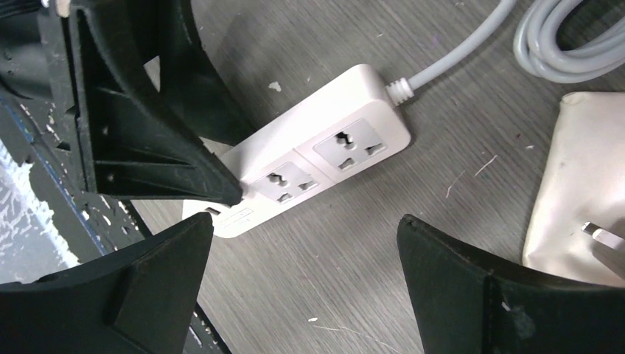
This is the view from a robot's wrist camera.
how far the white power strip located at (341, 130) from gripper fingers
A rough figure will do.
Answer:
56 mm.
